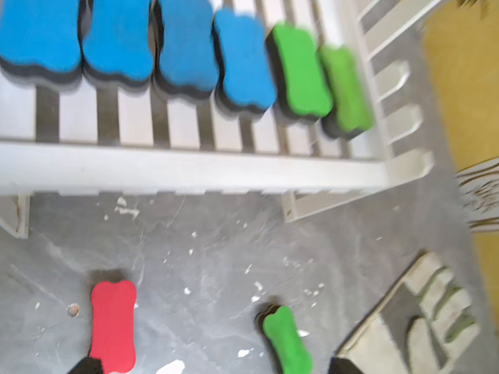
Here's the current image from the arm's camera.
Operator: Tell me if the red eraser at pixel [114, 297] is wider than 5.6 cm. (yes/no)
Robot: No
